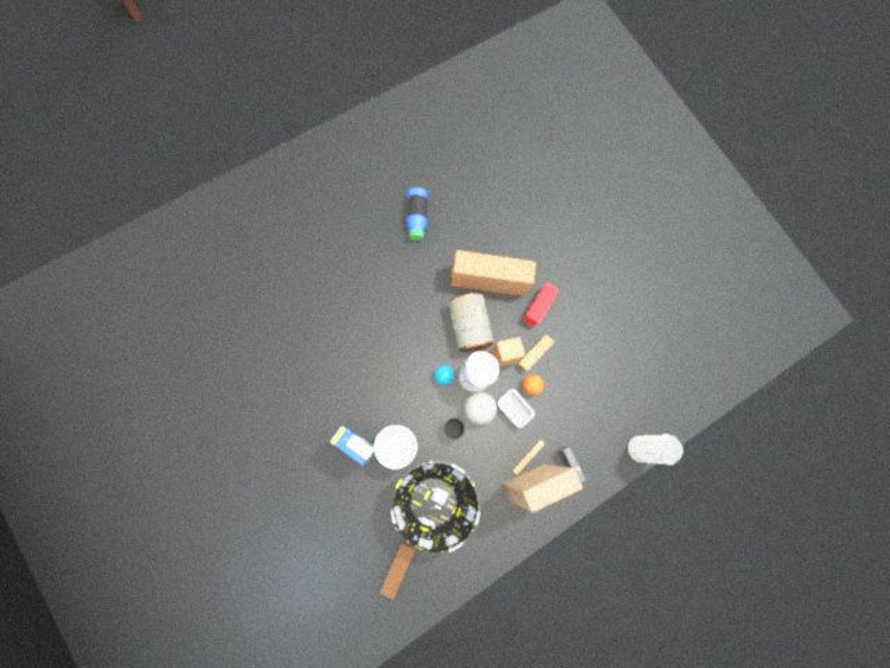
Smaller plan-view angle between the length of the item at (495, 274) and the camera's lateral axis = 7°
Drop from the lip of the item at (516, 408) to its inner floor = 0.021 m
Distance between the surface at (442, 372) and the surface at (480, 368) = 0.106 m
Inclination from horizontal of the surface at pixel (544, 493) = 1°
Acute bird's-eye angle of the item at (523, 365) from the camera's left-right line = 46°
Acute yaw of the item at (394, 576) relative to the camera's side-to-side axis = 65°
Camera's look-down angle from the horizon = 77°
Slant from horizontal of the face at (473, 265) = 0°
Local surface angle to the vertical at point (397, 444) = 90°
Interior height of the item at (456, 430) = 0.029 m
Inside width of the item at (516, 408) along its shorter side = 0.038 m
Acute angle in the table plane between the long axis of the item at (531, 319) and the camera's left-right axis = 58°
